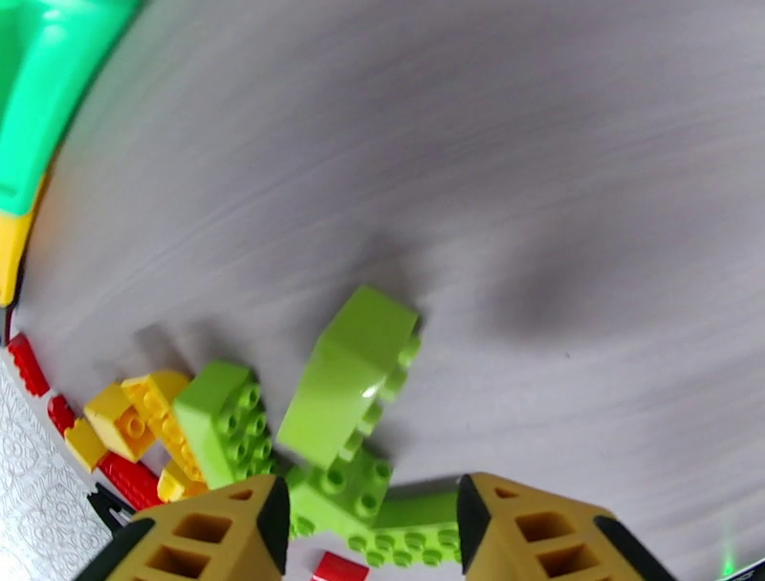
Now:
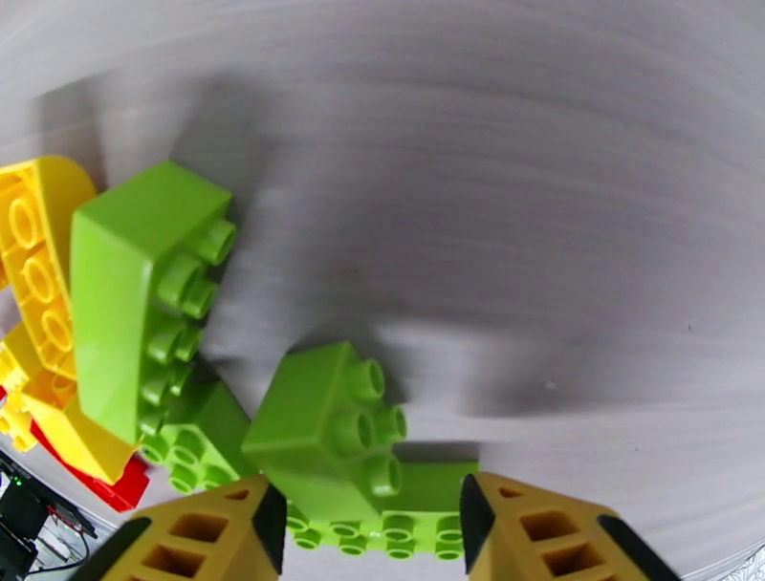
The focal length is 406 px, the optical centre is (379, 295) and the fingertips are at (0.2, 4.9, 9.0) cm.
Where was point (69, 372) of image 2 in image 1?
[203, 478]
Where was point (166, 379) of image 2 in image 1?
[248, 470]
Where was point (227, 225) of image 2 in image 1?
[252, 386]
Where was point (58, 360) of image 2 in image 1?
[198, 473]
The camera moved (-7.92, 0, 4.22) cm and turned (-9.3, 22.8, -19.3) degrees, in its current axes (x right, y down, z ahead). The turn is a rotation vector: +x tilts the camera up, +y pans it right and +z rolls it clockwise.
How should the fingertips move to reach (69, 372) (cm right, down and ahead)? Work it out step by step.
Match in image 1: (203, 478)
Lens distortion: small
Without the rotation = (203, 478) rotated by (9.3, -22.8, 19.3) degrees = (-86, 334)
Parallax in x = -86 - 69 = -155 px
Pixels from centre = -86 - 379 = -465 px
Depth = (focal length * move right - pixels from centre * move ahead) / parallax = (406 * (-7.92) - (-465) * 4.22) / (-155) = (-3215.52 - (-1962.3)) / (-155) = -1253.22 / (-155) = 8.1 cm
Right of the camera ≈ -8.4 cm
Down from the camera ≈ 2.1 cm
From the fingertips = (right, down, depth) - fingertips = (-8.4, 2.1, 8.1) - (0.2, 4.9, 9.0) = (-8.6, -2.8, -0.9) cm
Would closing now pinch that exact spot? no
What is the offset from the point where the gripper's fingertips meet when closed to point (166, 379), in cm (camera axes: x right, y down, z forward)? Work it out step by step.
Match in image 1: (248, 470)
Lens distortion: too large to triangulate
Depth by eye ≈ 7.6 cm
Right of the camera ≈ -4.6 cm
Down from the camera ≈ 1.8 cm
From the fingertips = (right, down, depth) - fingertips = (-4.6, 1.8, 7.6) - (0.2, 4.9, 9.0) = (-4.8, -3.1, -1.4) cm
Would closing now pinch that exact spot? no
